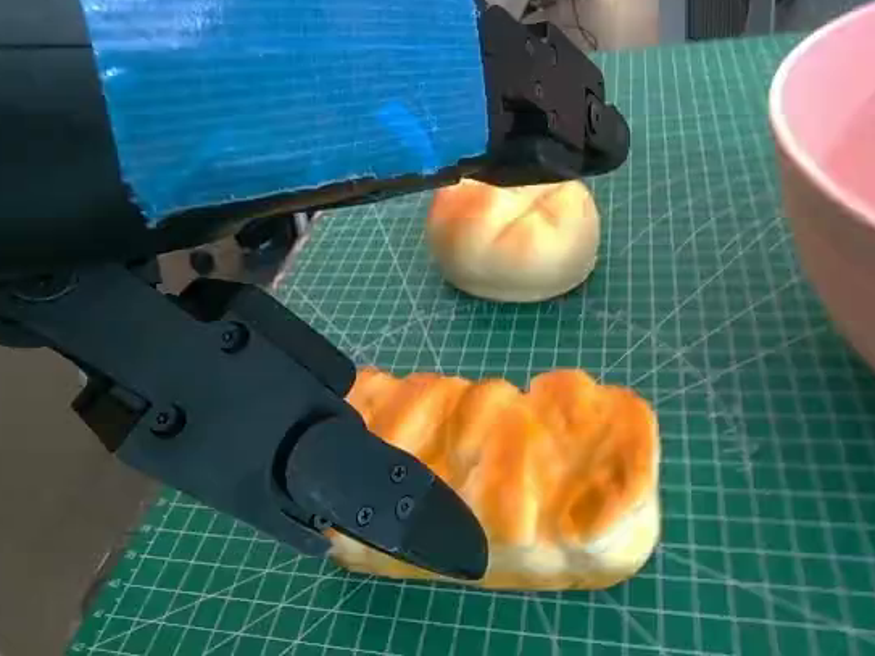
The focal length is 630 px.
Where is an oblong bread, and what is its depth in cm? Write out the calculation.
Location: (518, 469)
Endpoints: (503, 588), (505, 380)
Size in pixels = sqrt((505 - 503)**2 + (588 - 380)**2) = 208 px
True size ~ 5.5 cm
Distance = focal length * true size / size in pixels = 630 * 5.5 / 208 = 16.7 cm
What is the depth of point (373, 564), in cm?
18.1
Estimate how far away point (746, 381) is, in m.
0.226
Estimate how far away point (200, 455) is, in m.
0.078
